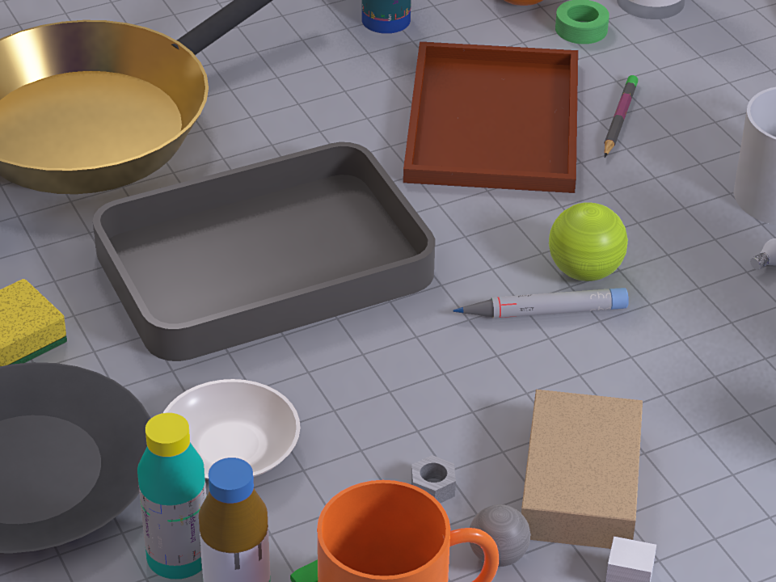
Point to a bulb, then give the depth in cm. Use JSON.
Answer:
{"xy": [765, 255], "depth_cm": 166.3}

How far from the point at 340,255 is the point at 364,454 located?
237 millimetres

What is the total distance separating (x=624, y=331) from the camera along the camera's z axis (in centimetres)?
161.3

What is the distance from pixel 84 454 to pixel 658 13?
80.5 centimetres

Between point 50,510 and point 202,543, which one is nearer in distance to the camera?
point 202,543

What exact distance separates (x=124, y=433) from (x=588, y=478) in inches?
14.07

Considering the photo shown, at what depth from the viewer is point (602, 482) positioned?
56.53 inches

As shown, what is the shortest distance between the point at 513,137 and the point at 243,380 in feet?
1.378

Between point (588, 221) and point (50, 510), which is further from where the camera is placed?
point (588, 221)

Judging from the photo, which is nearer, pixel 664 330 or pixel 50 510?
pixel 50 510

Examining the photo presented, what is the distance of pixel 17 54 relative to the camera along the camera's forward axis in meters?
1.859

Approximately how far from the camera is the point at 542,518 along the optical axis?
1.420 metres

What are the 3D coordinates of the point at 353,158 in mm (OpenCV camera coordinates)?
(-31, -120, 1751)

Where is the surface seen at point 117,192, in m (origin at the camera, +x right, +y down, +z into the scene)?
(-0.243, -0.088, 1.747)

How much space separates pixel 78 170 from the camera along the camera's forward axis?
1.698 metres

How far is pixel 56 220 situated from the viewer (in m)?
1.716

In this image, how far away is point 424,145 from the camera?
1.800m

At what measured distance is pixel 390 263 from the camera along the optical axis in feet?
5.319

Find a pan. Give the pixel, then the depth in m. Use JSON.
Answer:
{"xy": [101, 99], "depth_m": 1.848}
